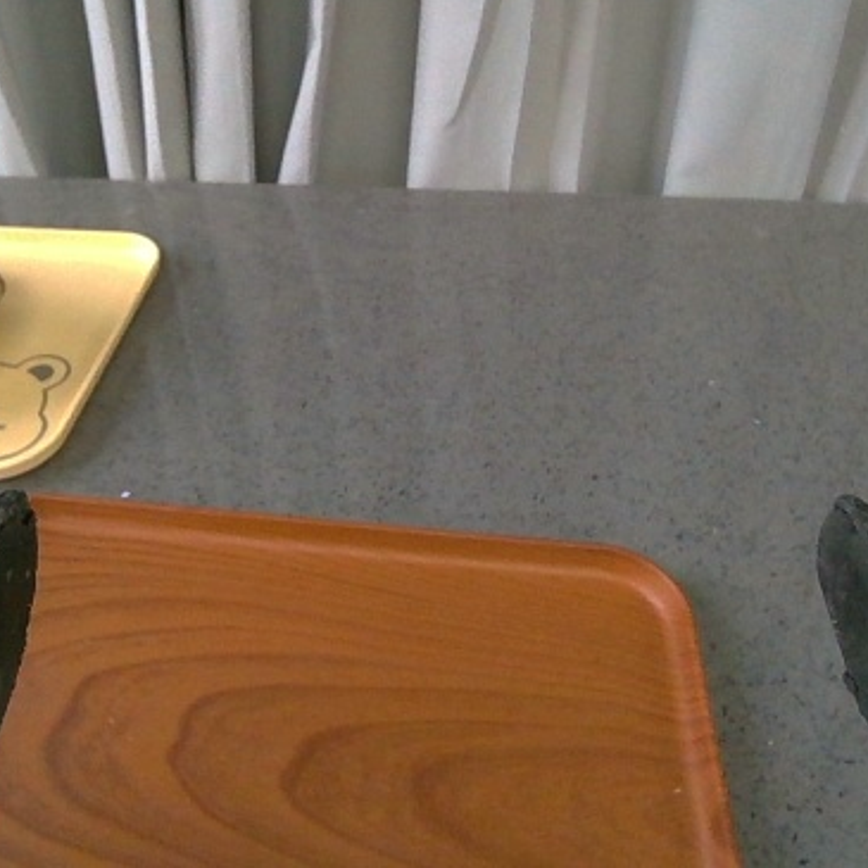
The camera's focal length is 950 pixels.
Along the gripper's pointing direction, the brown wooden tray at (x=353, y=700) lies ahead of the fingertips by 0.155 m.
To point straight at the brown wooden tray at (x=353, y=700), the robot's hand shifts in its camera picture down.
